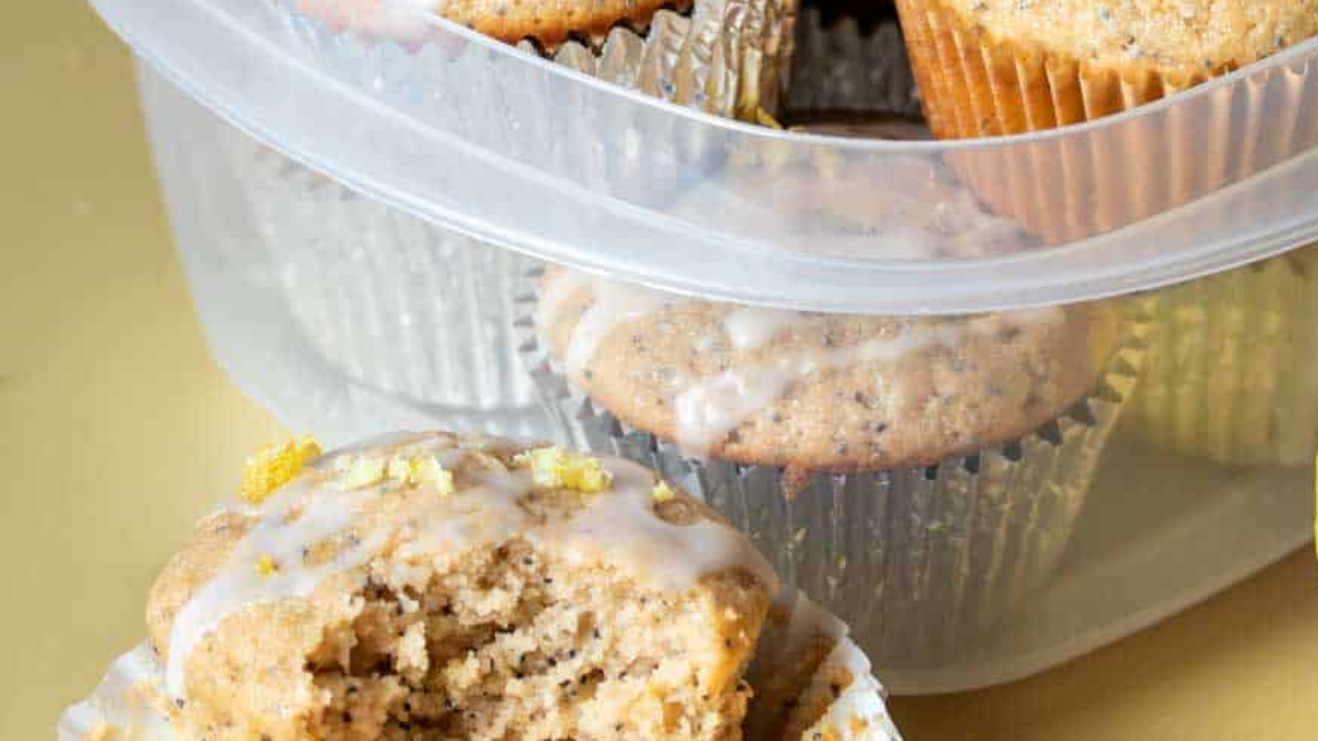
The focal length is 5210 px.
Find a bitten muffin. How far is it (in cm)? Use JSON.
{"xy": [458, 684], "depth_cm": 57.5}
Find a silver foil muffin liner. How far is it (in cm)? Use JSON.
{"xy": [893, 518], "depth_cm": 61.0}
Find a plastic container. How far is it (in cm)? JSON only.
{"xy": [745, 201], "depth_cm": 58.3}
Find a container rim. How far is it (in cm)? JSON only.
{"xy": [1074, 147], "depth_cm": 58.2}
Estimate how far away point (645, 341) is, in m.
0.607
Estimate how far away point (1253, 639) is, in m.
0.633
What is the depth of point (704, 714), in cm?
57.3
